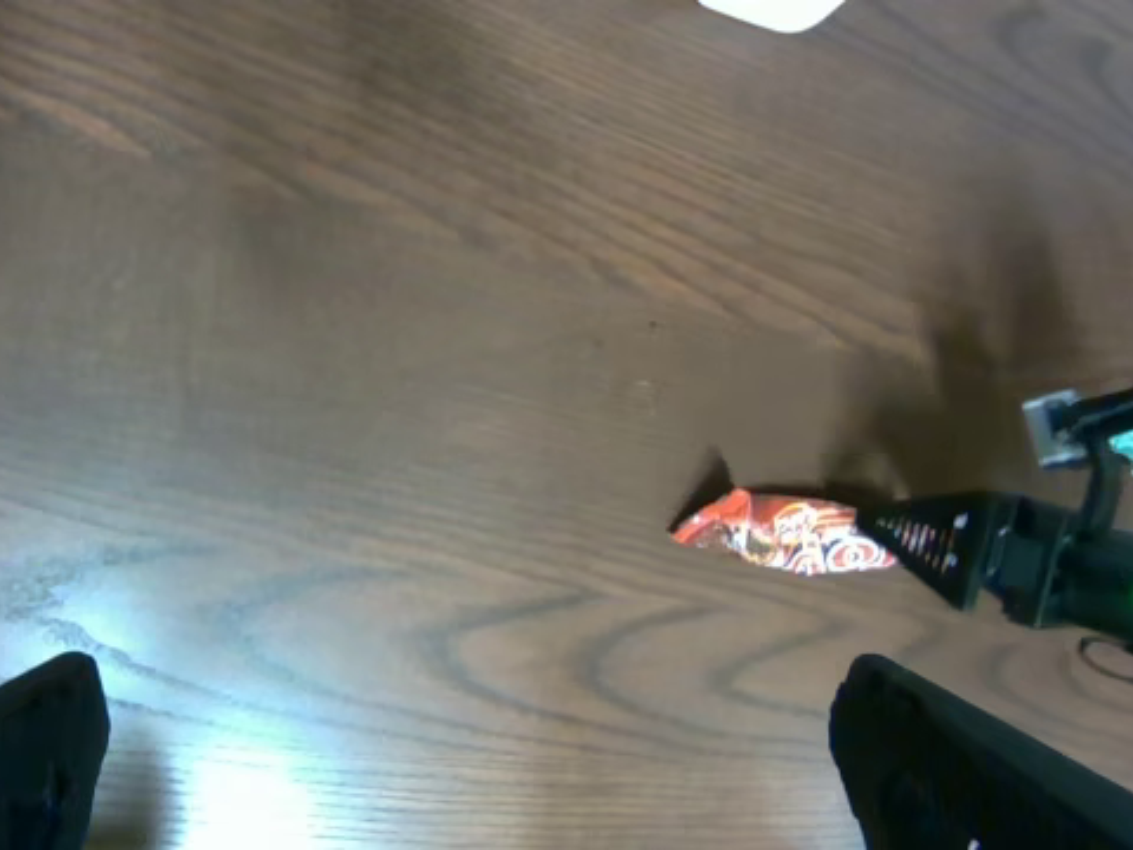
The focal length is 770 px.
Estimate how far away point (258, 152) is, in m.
0.390
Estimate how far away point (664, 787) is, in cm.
47.1
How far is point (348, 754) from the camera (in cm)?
40.9
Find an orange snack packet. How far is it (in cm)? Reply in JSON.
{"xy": [791, 532], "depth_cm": 46.5}
